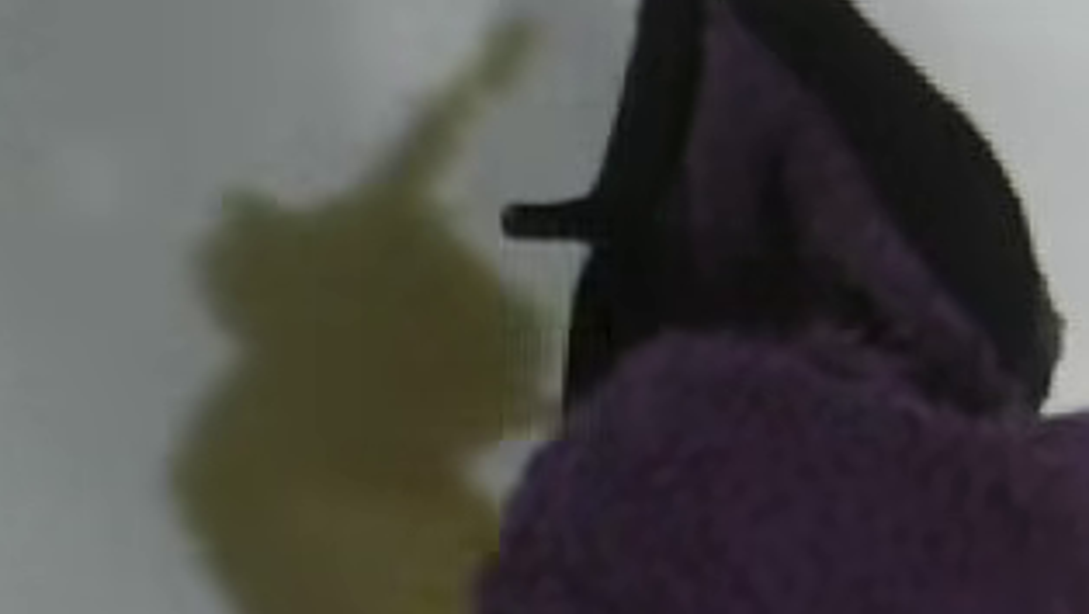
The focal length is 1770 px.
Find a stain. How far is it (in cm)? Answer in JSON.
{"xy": [345, 487], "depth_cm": 21.1}
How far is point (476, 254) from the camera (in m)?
0.206
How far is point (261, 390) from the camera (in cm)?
21.1
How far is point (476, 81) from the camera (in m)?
0.203
